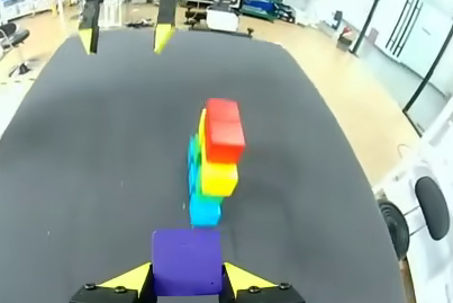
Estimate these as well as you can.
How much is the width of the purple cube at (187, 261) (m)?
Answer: Around 0.029 m.
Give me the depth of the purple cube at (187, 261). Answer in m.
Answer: Around 0.095 m.
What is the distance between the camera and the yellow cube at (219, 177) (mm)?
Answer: Around 220 mm.
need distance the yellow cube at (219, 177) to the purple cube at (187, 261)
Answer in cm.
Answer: Around 13.3 cm.
